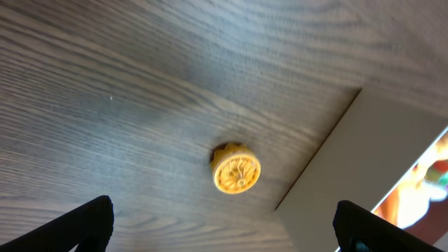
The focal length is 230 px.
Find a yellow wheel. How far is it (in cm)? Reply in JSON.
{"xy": [235, 166], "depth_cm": 23.1}
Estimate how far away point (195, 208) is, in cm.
27.5
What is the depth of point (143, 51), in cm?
18.6
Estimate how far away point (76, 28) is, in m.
0.168
